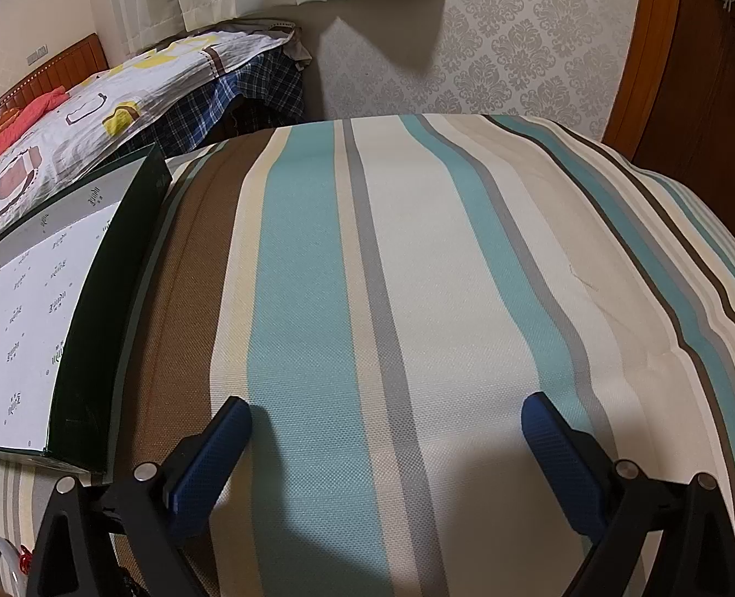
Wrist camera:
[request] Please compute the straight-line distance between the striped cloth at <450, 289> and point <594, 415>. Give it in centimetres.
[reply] 8.1 centimetres.
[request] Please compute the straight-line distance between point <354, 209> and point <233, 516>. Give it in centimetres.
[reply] 15.1 centimetres.
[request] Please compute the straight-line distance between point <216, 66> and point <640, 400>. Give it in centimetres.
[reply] 83.9 centimetres.
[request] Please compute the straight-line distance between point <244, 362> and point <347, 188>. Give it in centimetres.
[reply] 11.0 centimetres.
